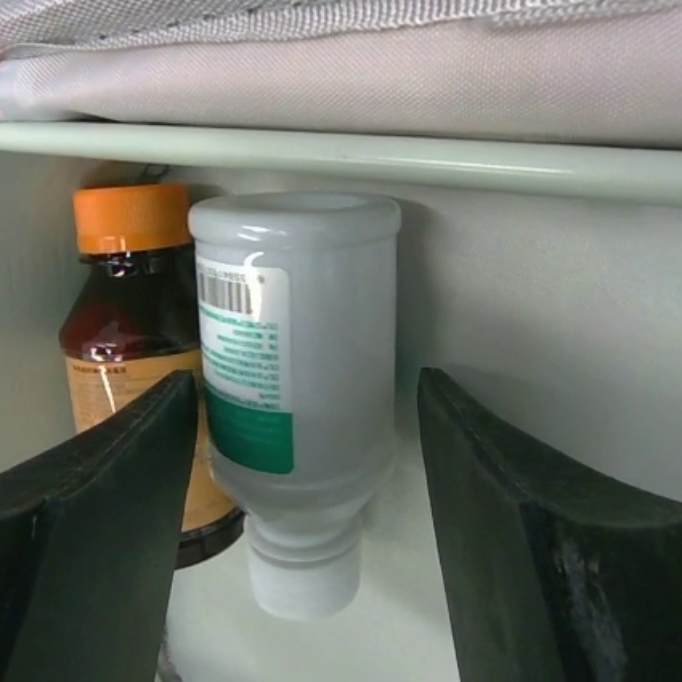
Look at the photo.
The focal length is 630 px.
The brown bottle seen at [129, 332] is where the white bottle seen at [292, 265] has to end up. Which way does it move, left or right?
Left
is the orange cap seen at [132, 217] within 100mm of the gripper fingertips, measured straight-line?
Yes
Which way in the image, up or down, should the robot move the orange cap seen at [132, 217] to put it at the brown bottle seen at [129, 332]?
Down
